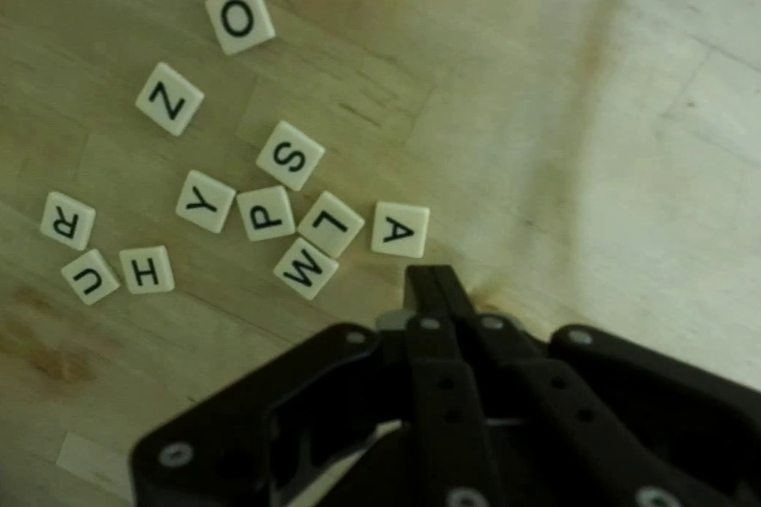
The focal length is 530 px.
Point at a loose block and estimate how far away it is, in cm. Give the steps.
Pixel: (265, 213)
Edge pixels: (260, 189), (272, 238)
Size in pixels = sqrt((272 - 260)^2 + (238 - 189)^2) = 50 px
Actual size ≈ 1.9 cm
Distance from the camera = focal length * actual size / size in pixels = 530 * 1.9 / 50 = 20.1 cm
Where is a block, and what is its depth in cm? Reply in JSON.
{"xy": [399, 229], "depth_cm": 19.1}
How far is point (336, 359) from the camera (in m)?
0.111
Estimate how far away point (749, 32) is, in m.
0.159
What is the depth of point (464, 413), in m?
0.089
